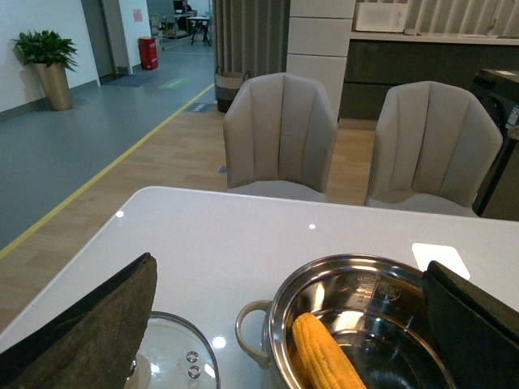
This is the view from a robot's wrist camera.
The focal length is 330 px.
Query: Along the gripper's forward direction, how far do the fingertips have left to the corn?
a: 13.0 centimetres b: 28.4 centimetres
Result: a
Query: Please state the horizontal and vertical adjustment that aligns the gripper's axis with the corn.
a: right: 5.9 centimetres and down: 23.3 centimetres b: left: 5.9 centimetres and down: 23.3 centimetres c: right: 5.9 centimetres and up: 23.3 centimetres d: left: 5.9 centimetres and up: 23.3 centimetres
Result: a
